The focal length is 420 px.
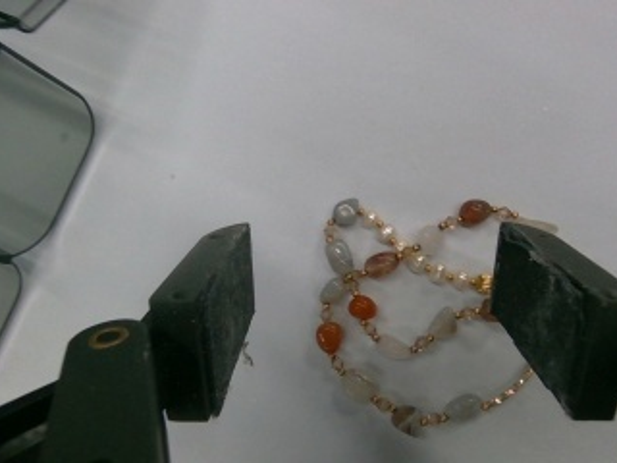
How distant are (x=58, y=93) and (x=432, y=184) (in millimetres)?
142

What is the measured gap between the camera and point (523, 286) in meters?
0.080

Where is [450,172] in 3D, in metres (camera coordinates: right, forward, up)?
(0.045, 0.130, 0.019)

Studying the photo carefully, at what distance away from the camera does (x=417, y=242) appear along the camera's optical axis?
130 millimetres

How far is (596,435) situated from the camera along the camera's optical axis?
11.2 centimetres

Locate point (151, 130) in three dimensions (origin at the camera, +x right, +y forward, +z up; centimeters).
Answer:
(-5.6, 15.6, 3.7)

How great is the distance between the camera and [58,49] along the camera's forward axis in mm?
169

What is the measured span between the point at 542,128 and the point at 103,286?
156 mm

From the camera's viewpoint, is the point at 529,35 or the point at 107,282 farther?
the point at 107,282

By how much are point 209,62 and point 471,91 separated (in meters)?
0.093

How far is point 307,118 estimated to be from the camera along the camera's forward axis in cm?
14.3

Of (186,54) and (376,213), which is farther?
(186,54)

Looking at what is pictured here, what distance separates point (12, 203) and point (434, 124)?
0.505 feet

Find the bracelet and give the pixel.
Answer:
[403, 309]

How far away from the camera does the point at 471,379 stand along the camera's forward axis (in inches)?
4.76

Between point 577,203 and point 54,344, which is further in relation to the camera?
point 54,344

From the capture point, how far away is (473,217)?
0.125 meters

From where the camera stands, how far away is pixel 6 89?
6.66 inches
